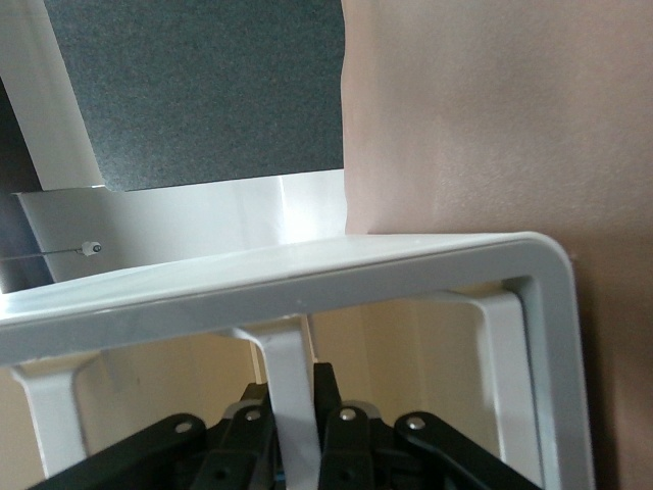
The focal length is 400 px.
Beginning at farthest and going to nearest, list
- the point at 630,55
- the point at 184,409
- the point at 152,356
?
the point at 184,409 → the point at 152,356 → the point at 630,55

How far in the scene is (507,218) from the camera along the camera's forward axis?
15.9cm

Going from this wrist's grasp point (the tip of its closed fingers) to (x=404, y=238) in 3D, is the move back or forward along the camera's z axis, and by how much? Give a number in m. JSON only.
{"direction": "forward", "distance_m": 0.050}

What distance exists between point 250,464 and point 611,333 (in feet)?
0.34

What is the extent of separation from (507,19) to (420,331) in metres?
0.17

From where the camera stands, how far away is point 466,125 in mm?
183

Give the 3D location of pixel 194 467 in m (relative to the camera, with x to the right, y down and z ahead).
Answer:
(-0.037, 0.059, 0.106)

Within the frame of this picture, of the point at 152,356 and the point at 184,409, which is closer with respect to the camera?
the point at 152,356

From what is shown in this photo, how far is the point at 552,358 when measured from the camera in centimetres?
11.7

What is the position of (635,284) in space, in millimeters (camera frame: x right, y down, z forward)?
(80, 9, 103)

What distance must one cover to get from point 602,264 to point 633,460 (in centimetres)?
5.6

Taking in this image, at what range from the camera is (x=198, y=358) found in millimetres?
195

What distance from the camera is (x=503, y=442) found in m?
0.13

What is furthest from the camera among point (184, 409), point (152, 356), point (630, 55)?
point (184, 409)

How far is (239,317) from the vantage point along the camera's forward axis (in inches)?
4.03

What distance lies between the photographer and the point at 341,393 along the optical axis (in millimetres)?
135

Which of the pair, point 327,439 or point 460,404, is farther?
point 460,404

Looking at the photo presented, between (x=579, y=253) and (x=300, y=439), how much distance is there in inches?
4.00

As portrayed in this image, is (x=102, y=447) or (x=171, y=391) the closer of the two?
(x=102, y=447)

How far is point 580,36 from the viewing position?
0.11 meters

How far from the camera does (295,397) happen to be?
0.371 feet

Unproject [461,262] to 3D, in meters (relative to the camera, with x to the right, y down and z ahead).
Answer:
(0.037, 0.004, 0.110)

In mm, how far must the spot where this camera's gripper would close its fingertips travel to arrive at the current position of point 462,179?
127

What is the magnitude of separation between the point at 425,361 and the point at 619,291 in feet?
0.50

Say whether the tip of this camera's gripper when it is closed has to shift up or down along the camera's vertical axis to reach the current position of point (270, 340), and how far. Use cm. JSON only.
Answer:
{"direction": "up", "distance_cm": 3.7}

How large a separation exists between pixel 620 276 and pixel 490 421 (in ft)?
0.20

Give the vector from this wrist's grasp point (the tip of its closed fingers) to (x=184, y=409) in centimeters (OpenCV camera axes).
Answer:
(-5.7, 1.2, 1.7)
